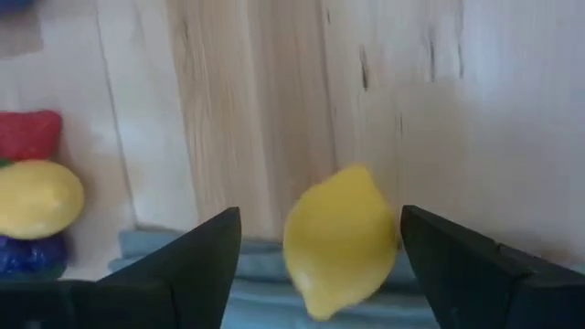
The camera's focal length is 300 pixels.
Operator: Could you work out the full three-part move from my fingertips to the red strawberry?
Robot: Shift 16.2 centimetres to the left, 1.7 centimetres up and 6.9 centimetres forward.
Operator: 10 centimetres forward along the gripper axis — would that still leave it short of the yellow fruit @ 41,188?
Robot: no
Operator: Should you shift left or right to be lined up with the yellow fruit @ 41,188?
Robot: Easy: left.
